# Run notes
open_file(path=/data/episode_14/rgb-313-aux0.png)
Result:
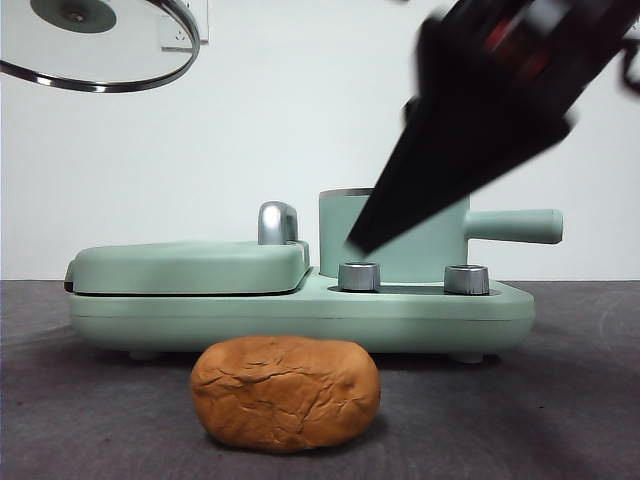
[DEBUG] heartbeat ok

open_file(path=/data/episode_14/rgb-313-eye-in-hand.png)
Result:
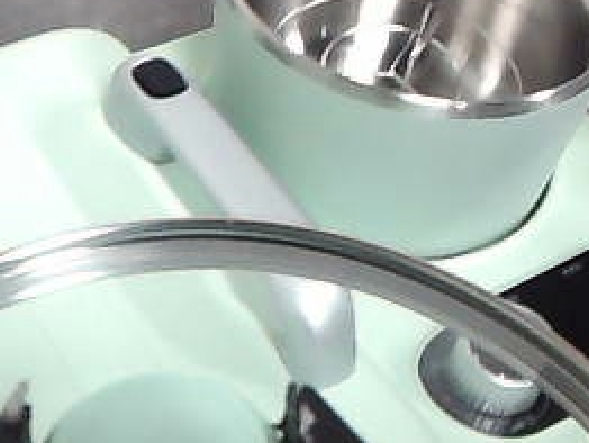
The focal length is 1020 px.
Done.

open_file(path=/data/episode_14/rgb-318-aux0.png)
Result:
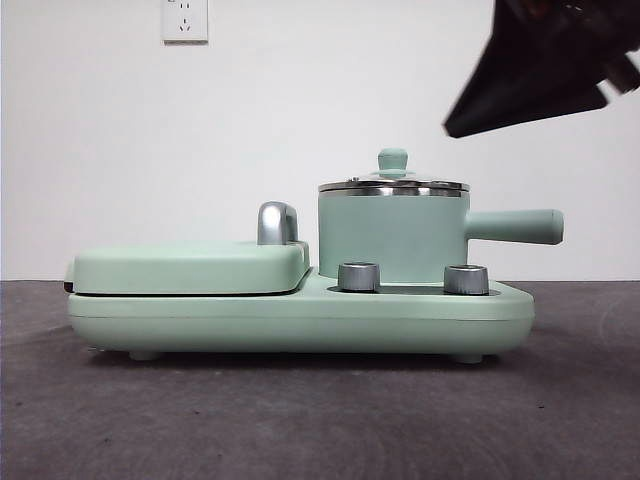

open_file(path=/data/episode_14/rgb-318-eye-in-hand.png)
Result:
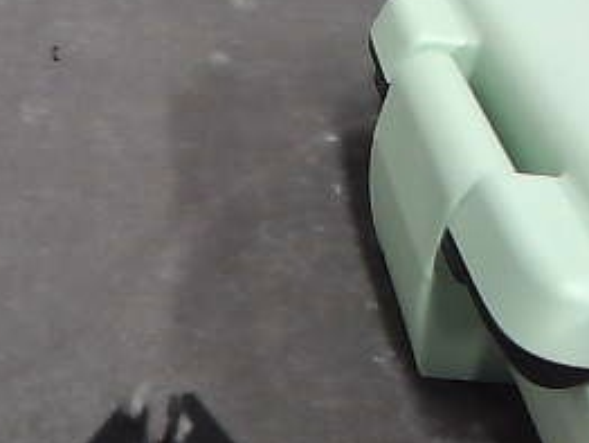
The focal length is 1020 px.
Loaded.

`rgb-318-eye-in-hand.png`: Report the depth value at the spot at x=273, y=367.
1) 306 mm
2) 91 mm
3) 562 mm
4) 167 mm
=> 1) 306 mm
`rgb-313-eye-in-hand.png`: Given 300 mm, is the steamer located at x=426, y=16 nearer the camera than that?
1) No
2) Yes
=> 1) No
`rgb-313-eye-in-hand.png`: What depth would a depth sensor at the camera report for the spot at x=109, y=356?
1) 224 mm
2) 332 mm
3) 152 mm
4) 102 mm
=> 2) 332 mm
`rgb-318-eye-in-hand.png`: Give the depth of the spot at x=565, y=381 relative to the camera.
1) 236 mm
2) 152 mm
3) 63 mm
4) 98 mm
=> 1) 236 mm
